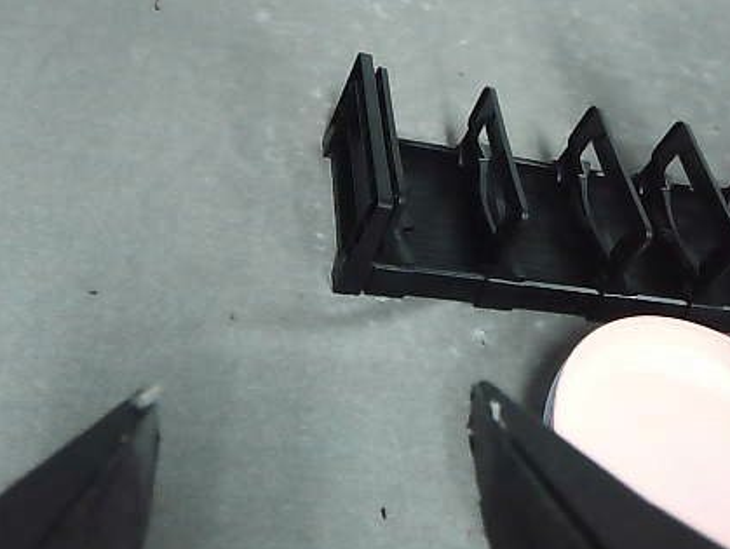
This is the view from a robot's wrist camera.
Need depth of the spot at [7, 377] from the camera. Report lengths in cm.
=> Approximately 36.0 cm.
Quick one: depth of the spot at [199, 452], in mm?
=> 369 mm or so.
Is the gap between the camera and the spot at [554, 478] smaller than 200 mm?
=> Yep
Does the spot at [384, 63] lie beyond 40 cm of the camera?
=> Yep
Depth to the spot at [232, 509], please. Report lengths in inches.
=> Close to 14.2 in.
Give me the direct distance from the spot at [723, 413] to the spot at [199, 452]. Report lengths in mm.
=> It comes to 303 mm.
